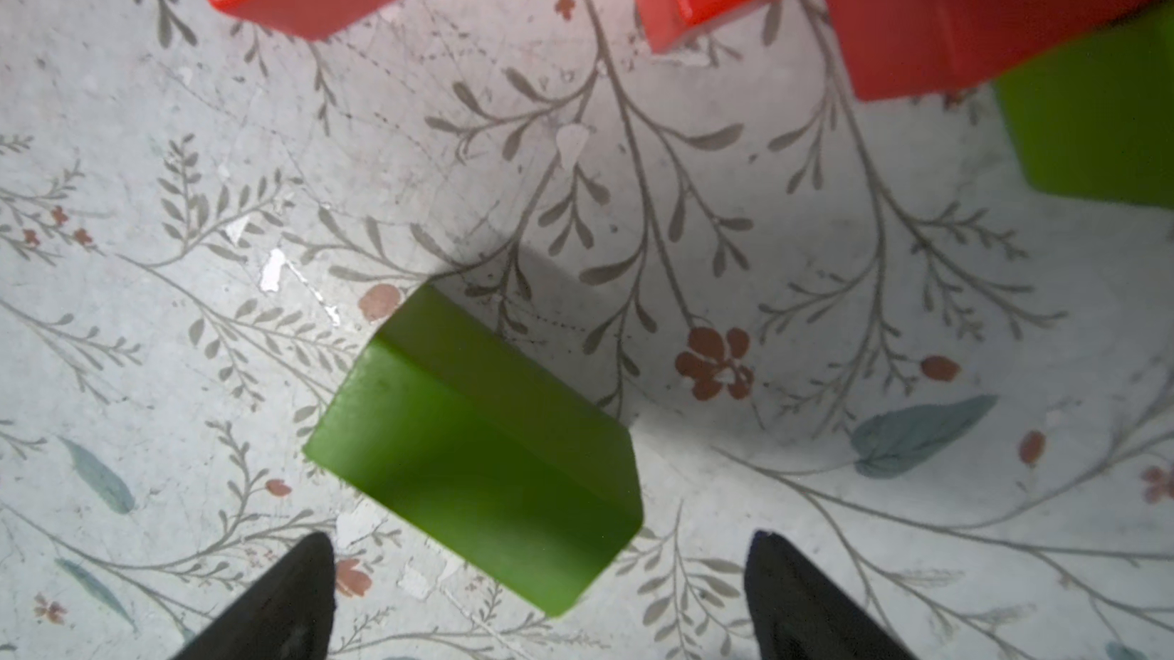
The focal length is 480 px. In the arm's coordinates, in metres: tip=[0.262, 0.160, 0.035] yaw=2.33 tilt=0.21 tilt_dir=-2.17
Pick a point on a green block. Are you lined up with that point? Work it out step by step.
Green block: at (475, 456)
Going straight down, the gripper lands at: (550, 563)
Gap right in the image ~ -0.014 m
Gap up in the image ~ 0.023 m
Image right, in the arm's axes = (cos(yaw), sin(yaw)) = (cos(2.33), sin(2.33)) = (-0.688, 0.725)
Image up, in the arm's axes = (-sin(yaw), cos(yaw)) = (-0.725, -0.688)
Move = gap right * image right + gap up * image up = -0.014 * (-0.688, 0.725) + 0.023 * (-0.725, -0.688) = (-0.007, -0.026) m
Goal = tip + move = (0.262, 0.160) + (-0.007, -0.026) = (0.255, 0.134) m
Length of the move = sqrt((-0.007)**2 + (-0.026)**2) = 0.027 m
Lined up (within 0.02 m)? 0.027 >= 0.02, so no
